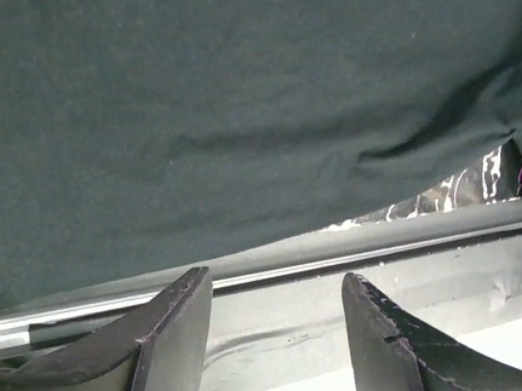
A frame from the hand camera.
Q: how much further forward from the fingertips to the black cloth at column 130, row 101
Spell it out.
A: sixteen centimetres
Q: Horizontal alignment with the black cloth at column 130, row 101 requires moving which way, left or right?
A: left
